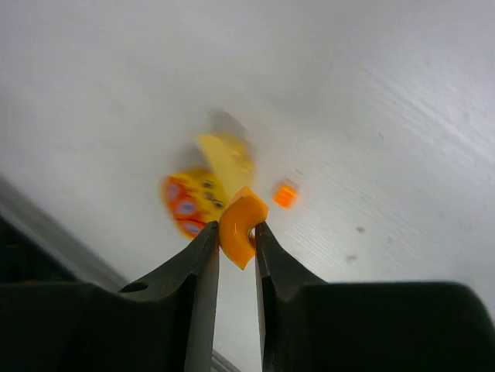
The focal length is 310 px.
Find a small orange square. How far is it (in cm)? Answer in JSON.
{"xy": [286, 194], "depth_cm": 25.8}
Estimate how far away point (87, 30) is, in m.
0.282
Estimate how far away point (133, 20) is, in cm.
26.7
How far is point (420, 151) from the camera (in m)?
0.229
